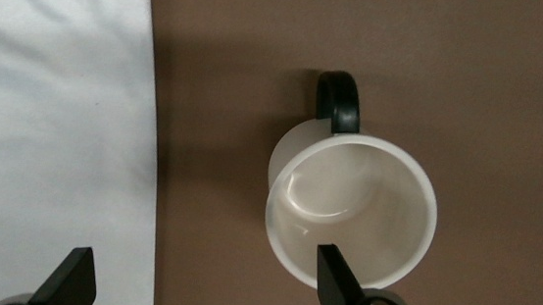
Input: For a grab at the centre of this view, which way would the grab be too far relative to the cloth near (x=36, y=153), right or left?
Output: right
Input: In normalised coordinates running from -1 at the left edge to +1 at the right edge, is the cloth near (x=36, y=153)'s horizontal coordinate negative or positive?
Output: negative
Input: Answer false or true: in the wrist camera view, the gripper is to the left of the cup.
Output: true
